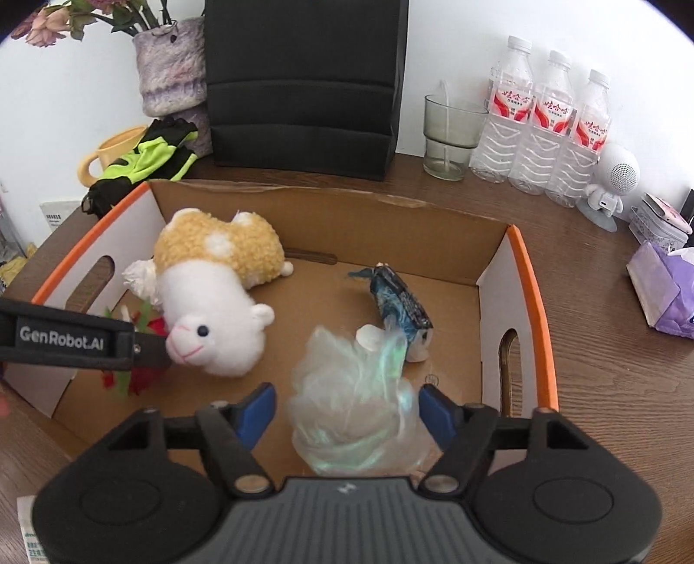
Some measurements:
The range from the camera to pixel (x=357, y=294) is 26 centimetres.
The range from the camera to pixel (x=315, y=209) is 24 centimetres.
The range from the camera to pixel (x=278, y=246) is 23 centimetres.
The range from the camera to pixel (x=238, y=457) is 6 centimetres.
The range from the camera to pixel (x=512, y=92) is 30 centimetres.
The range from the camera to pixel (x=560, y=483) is 5 centimetres.
